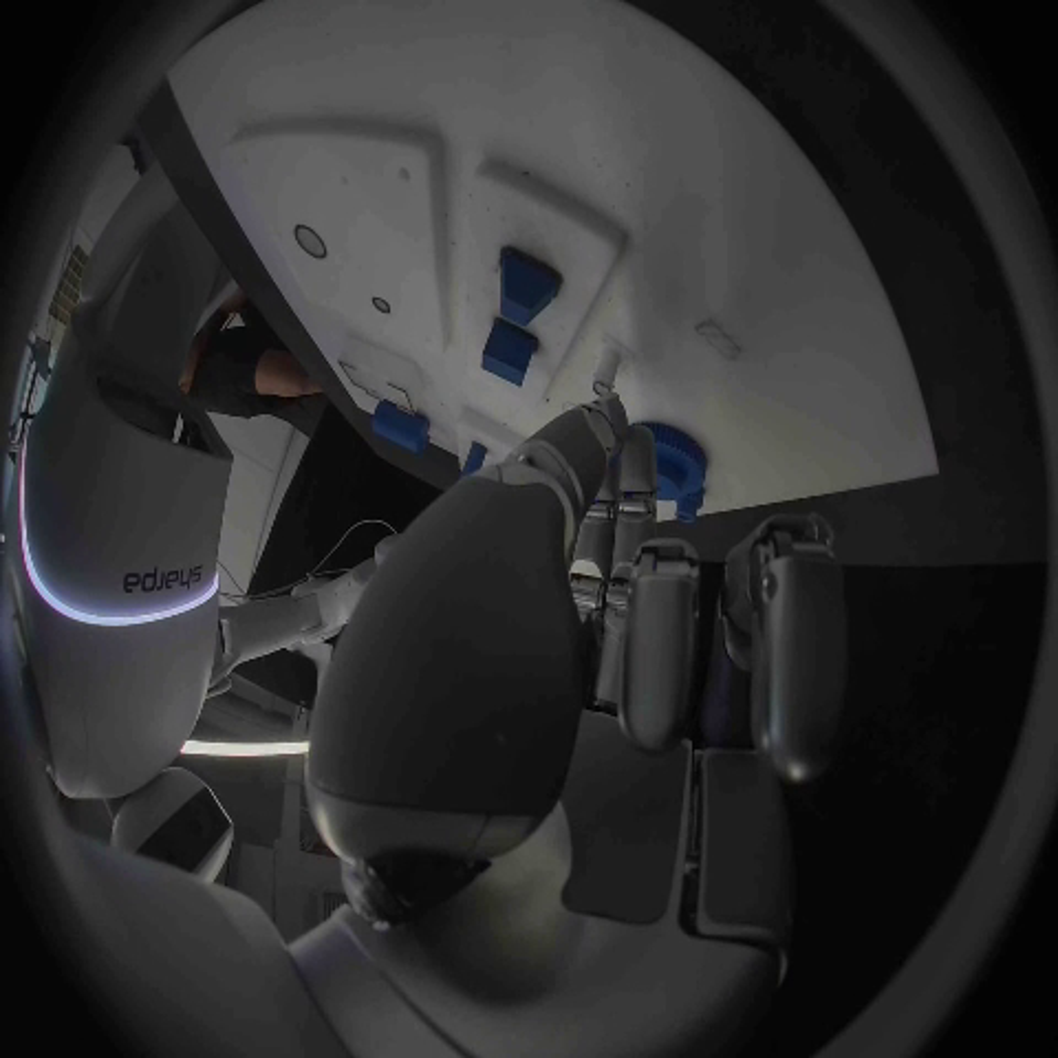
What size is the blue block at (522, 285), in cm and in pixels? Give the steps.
Actual size ≈ 2.0 cm
Edge pixels: (506, 318), (534, 261)
Size in the image = √((534 - 506)² + (318 - 261)²) = 64 px
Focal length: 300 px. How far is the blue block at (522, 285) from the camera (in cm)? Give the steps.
Depth = focal length × actual size / size in the image = 300 × 2.0 / 64 = 9.4 cm
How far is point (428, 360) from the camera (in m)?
0.189
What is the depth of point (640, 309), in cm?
9.7
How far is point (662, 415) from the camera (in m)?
0.142
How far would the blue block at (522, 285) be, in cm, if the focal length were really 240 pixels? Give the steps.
Depth = focal length × actual size / size in the image = 240 × 2.0 / 64 = 7.5 cm
